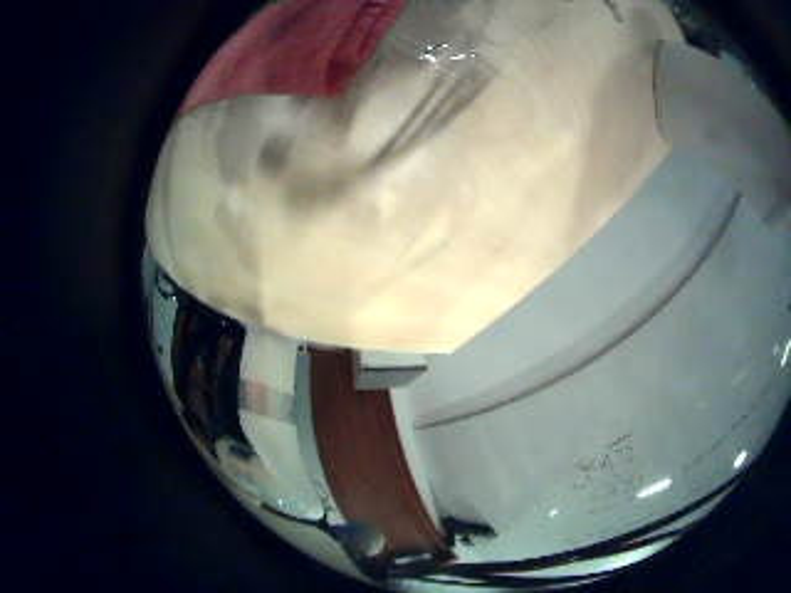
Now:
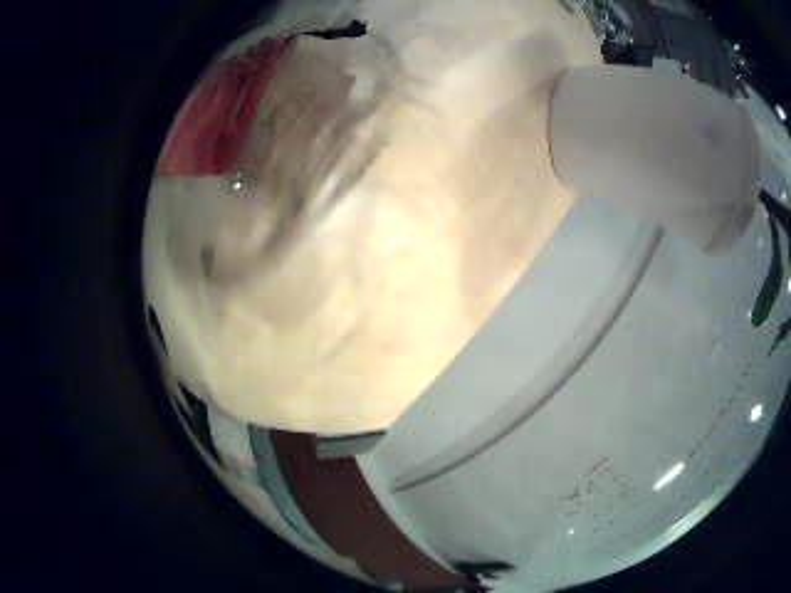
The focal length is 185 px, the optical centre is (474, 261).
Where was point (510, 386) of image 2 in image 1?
[556, 342]
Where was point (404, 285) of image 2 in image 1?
[533, 179]
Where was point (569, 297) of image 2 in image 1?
[633, 265]
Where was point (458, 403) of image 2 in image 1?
[500, 350]
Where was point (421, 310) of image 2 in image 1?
[536, 214]
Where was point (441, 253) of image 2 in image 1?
[570, 157]
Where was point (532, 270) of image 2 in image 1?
[601, 230]
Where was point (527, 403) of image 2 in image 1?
[569, 362]
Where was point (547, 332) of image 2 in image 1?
[605, 295]
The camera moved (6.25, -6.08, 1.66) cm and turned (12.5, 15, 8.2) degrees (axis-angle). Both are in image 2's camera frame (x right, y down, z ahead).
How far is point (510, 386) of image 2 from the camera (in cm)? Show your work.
In image 1: (556, 342)
Lens distortion: too large to triangulate
Estimated depth ≈ 61.1 cm
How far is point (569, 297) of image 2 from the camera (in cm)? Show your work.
In image 1: (633, 265)
Lens distortion: too large to triangulate
Estimated depth ≈ 62.2 cm
